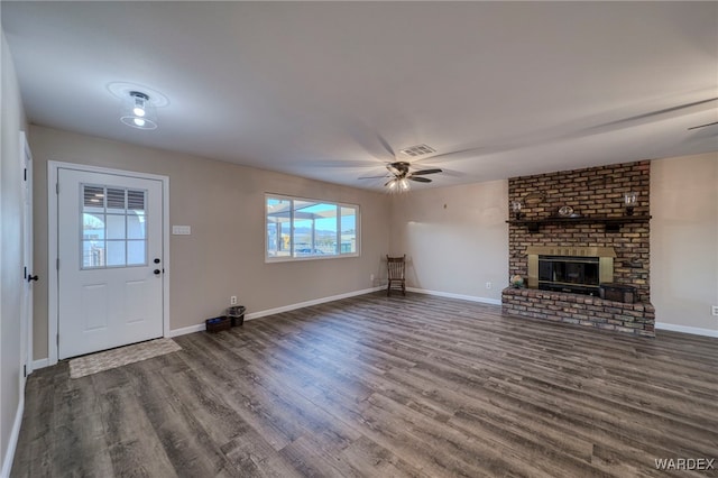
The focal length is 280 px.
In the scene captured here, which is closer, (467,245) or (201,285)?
(201,285)

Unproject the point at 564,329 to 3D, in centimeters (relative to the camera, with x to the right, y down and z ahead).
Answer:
(301, 132, 414)

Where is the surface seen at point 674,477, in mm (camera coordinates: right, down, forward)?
(1778, 1343, 1596)

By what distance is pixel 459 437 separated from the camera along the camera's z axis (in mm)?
1915

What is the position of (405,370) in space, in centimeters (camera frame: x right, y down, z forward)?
(47, 133, 286)

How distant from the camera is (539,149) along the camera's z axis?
363cm

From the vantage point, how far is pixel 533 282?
515 centimetres

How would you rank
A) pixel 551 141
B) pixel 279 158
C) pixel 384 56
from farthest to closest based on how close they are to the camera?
pixel 279 158
pixel 551 141
pixel 384 56

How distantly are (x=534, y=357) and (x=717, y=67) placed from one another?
2803 mm

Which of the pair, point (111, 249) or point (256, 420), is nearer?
point (256, 420)

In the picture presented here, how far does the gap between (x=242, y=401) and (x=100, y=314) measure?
2315 millimetres

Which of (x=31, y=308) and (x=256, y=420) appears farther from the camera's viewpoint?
(x=31, y=308)

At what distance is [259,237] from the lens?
15.5 ft

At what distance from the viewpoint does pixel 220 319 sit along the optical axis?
4.11 m

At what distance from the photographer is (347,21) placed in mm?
1511

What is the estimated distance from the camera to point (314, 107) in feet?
8.12

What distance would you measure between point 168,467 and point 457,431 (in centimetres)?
183

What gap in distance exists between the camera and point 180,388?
252 cm

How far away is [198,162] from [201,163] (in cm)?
4

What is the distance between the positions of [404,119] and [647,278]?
14.9ft

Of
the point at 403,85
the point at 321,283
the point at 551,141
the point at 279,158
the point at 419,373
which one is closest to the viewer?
the point at 403,85

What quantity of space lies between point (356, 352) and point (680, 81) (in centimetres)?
364

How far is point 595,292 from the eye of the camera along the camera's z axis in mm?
4551
